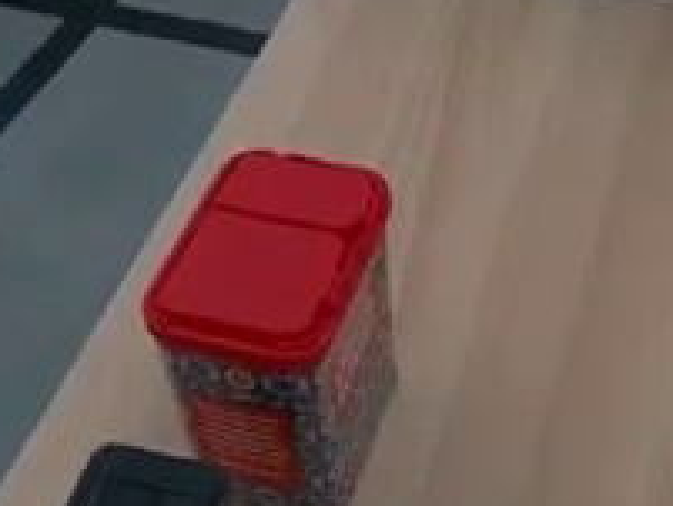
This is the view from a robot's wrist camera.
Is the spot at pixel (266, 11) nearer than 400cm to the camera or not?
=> yes
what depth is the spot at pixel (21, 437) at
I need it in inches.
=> 59.6in
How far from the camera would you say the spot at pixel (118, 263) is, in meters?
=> 1.734m
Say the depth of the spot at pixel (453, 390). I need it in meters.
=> 0.506m
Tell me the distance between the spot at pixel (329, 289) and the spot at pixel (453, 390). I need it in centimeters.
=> 25.5cm
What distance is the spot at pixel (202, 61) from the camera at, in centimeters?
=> 208.7cm
